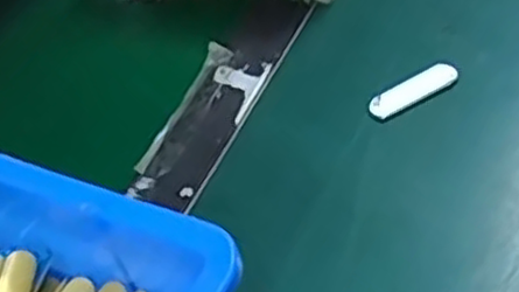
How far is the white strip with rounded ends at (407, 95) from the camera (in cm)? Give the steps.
Opposite edges: (369, 114), (456, 68)
Physical size ≈ 6.0 cm
Size in the image = sqrt((456 - 369)^2 + (114 - 68)^2) = 98 px
Focal length ≈ 800 px
Distance = focal length * physical size / size in the image = 800 * 6.0 / 98 = 49.0 cm
